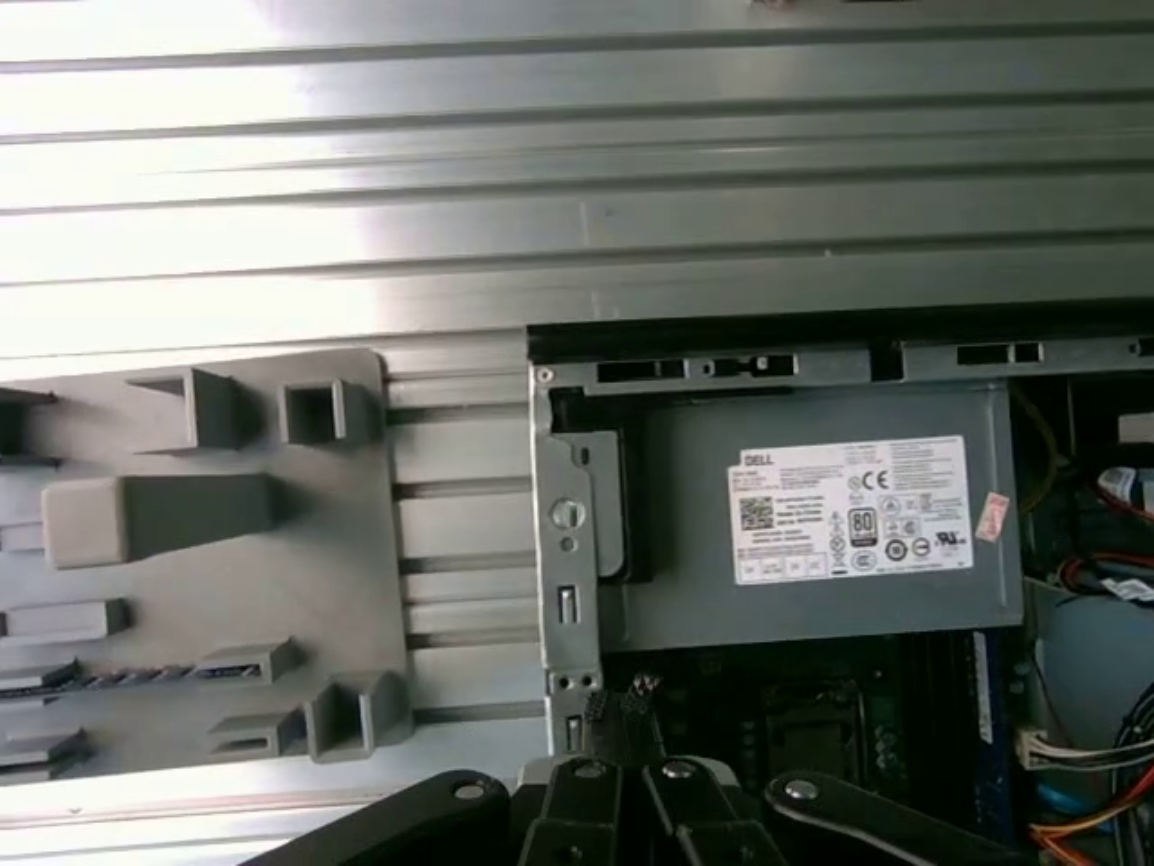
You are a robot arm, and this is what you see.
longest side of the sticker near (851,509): 78 millimeters
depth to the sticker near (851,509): 227 millimeters
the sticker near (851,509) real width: 42 millimeters
